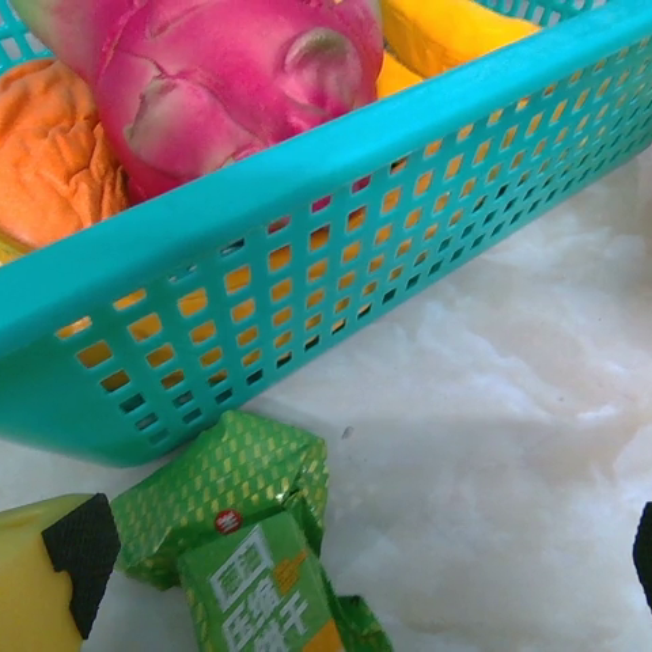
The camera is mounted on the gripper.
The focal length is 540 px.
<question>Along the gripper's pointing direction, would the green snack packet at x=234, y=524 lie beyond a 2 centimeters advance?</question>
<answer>yep</answer>
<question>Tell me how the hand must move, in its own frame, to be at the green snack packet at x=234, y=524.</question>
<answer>0.036 meters to the left, then 0.035 meters down, then 0.033 meters forward</answer>
